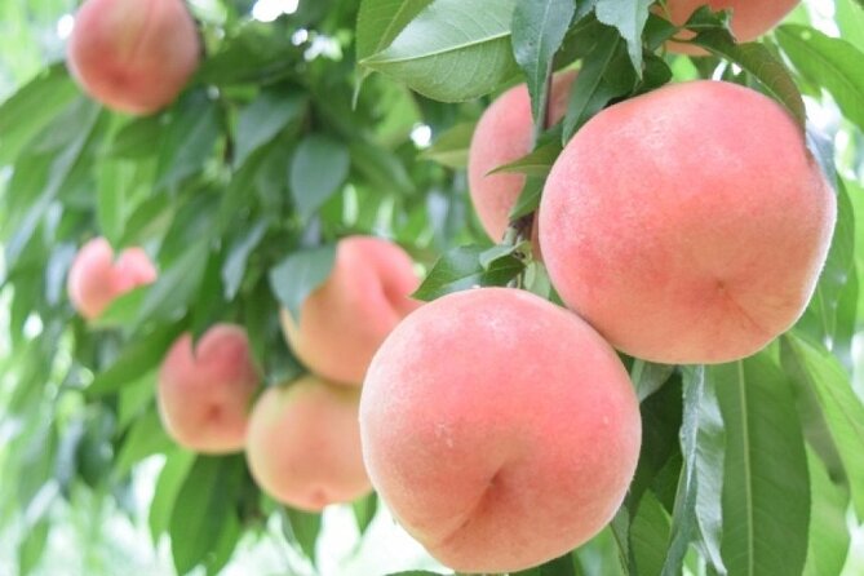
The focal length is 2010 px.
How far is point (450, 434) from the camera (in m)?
0.54
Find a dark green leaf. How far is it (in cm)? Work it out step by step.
Position in the image: (750, 62)
Edges: (692, 16), (806, 118)
Span in the image = sqrt((806 - 692)^2 + (118 - 16)^2) = 153 px
Real span: about 4.6 cm
Depth = focal length * real span / span in the image = 2010 * 4.6 / 153 = 60.4 cm
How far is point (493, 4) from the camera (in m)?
0.64
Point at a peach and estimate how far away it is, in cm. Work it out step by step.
Position in the image: (687, 222)
Edges: (545, 261), (827, 184)
Span in the image = sqrt((827 - 545)^2 + (261 - 184)^2) = 292 px
Real span: about 8.2 cm
Depth = focal length * real span / span in the image = 2010 * 8.2 / 292 = 56.4 cm
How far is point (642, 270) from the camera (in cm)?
55.5
